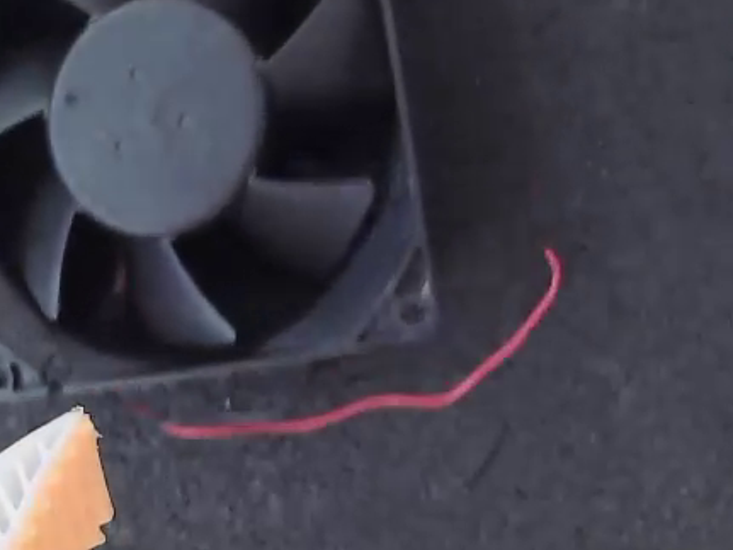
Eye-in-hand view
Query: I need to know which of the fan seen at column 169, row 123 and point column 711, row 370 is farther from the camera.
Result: point column 711, row 370
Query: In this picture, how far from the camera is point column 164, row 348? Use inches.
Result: ~6.9 in
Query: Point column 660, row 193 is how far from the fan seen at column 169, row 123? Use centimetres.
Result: ~10.1 cm
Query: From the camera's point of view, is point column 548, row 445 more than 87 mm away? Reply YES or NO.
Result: YES
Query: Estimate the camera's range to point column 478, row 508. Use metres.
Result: ~0.202 m
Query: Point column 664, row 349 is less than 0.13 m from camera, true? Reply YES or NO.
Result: NO
